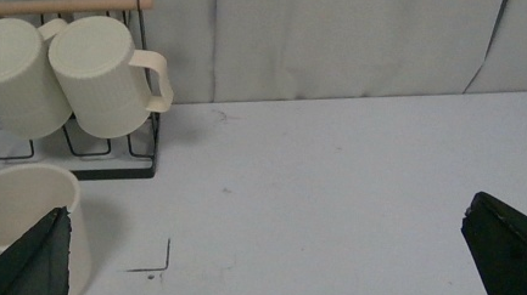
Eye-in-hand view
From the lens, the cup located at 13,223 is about 397 mm away.
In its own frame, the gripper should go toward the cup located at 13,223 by 169 mm to the left and 216 mm down.
